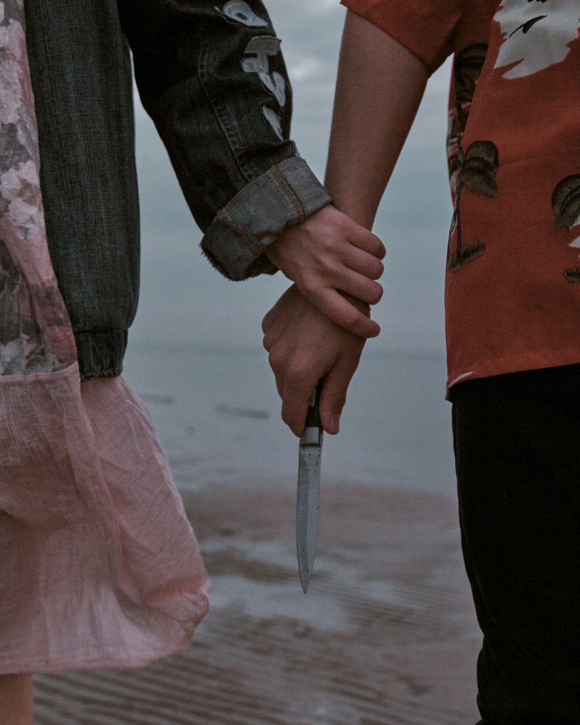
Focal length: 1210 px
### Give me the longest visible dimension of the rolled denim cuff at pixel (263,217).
About 4.7 inches

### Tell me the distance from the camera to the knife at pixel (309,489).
About 41.5 inches

